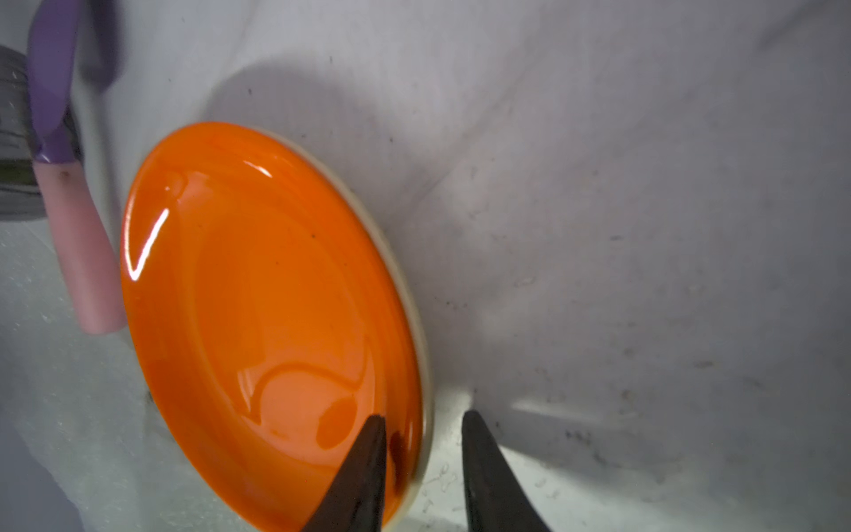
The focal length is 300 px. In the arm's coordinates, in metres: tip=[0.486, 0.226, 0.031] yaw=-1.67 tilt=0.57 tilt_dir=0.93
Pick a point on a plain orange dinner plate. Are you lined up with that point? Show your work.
Plain orange dinner plate: at (257, 299)
Going straight down, the gripper lands at: (422, 432)
Gap right in the image ~ -0.074 m
Gap up in the image ~ 0.032 m
Image right, in the arm's axes = (cos(yaw), sin(yaw)) = (cos(-1.67), sin(-1.67)) = (-0.099, -0.995)
Image up, in the arm's axes = (-sin(yaw), cos(yaw)) = (0.995, -0.099)
Move = gap right * image right + gap up * image up = -0.074 * (-0.099, -0.995) + 0.032 * (0.995, -0.099) = (0.039, 0.070) m
Goal = tip + move = (0.486, 0.226) + (0.039, 0.070) = (0.525, 0.296) m
Distance to move = sqrt(0.039**2 + 0.070**2) = 0.080 m
Lined up (within 0.02 m)? 0.080 >= 0.02, so no
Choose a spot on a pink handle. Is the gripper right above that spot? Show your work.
Pink handle: at (74, 240)
Going straight down, the gripper lands at: (422, 432)
Gap right in the image ~ -0.224 m
Gap up in the image ~ 0.046 m
Image right, in the arm's axes = (cos(yaw), sin(yaw)) = (cos(-1.67), sin(-1.67)) = (-0.099, -0.995)
Image up, in the arm's axes = (-sin(yaw), cos(yaw)) = (0.995, -0.099)
Move = gap right * image right + gap up * image up = -0.224 * (-0.099, -0.995) + 0.046 * (0.995, -0.099) = (0.068, 0.218) m
Goal = tip + move = (0.486, 0.226) + (0.068, 0.218) = (0.554, 0.444) m
Distance to move = sqrt(0.068**2 + 0.218**2) = 0.228 m
Lined up (within 0.02 m)? 0.228 >= 0.02, so no
